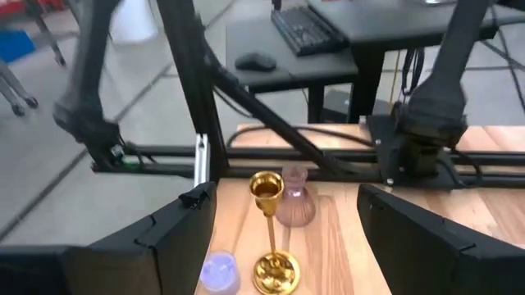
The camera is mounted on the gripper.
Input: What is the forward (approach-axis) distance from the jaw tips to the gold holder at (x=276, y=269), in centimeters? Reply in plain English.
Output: Projected onto the approach axis, the distance from the fingertips to the gold holder at (x=276, y=269) comes to 19.3 cm.
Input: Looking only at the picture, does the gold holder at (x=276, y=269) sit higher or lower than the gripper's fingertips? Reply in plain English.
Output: The gold holder at (x=276, y=269) is lower in the picture.
